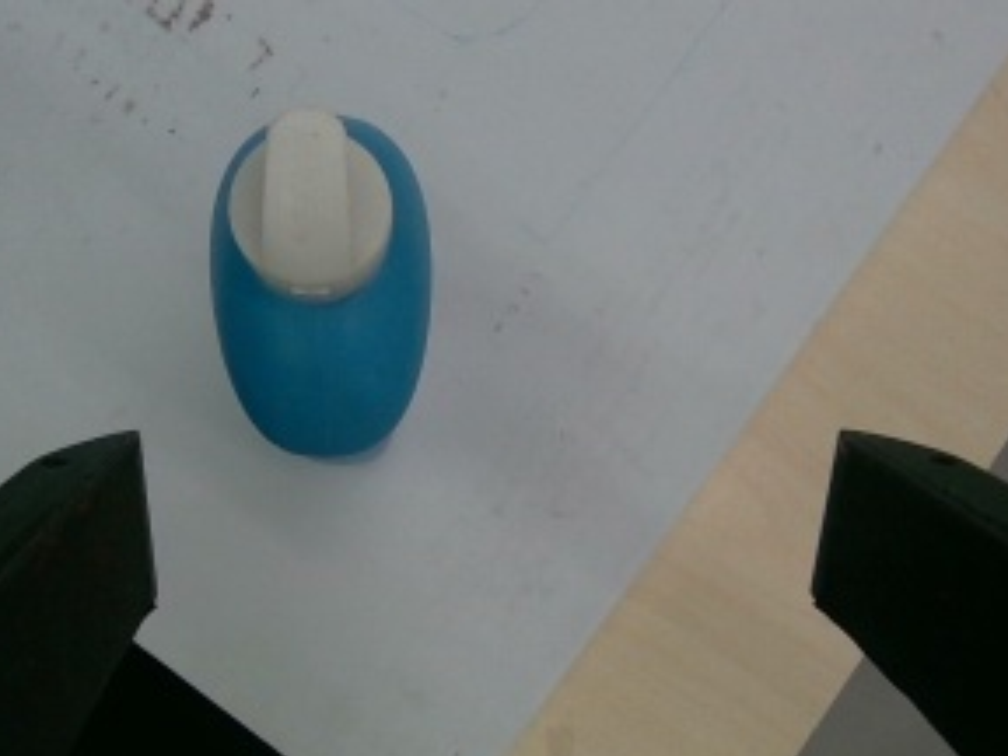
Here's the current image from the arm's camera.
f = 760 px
### the white cap at 309,190 how wide
Reply in plain English.
1.2 in

### i need the depth for the blue bottle at 320,246
Reply in plain English.
Roughly 5.8 in from the viewpoint.

### Tell me if the blue bottle at 320,246 would slide into a 5 in opening without touching the sides. Write 1 for yes and 0 for no.
1

